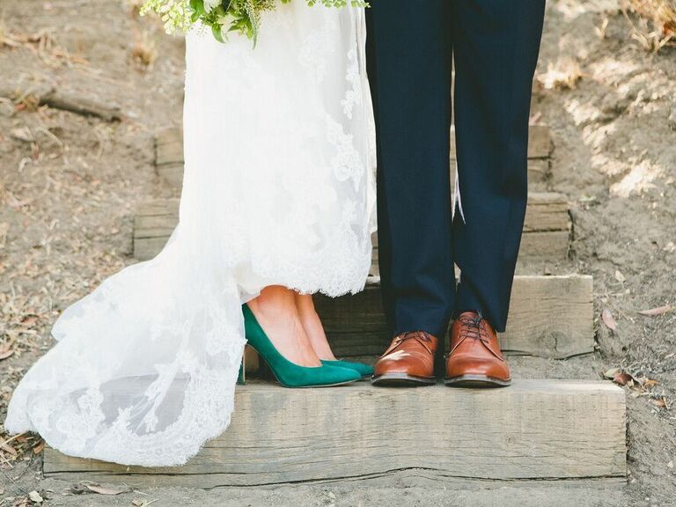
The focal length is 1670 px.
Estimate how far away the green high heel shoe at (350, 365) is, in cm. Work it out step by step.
Edge pixels: (322, 360), (370, 376)
Actual size parallel to the image plane ~ 8.8 cm
Apparent size = sqrt((370 - 322)**2 + (376 - 360)**2) = 51 px
Distance from the camera = focal length * actual size / apparent size = 1670 * 8.8 / 51 = 288.2 cm
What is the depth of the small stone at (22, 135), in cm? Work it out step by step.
Edge pixels: (10, 135), (33, 135)
Actual size parallel to the image plane ~ 5.0 cm
Apparent size = 33 - 10 = 23 px
Distance from the camera = focal length * actual size / apparent size = 1670 * 5.0 / 23 = 363.0 cm
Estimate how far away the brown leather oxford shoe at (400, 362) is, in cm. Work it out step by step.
Edge pixels: (374, 365), (434, 365)
Actual size parallel to the image plane ~ 10.1 cm
Apparent size = 434 - 374 = 60 px
Distance from the camera = focal length * actual size / apparent size = 1670 * 10.1 / 60 = 281.1 cm
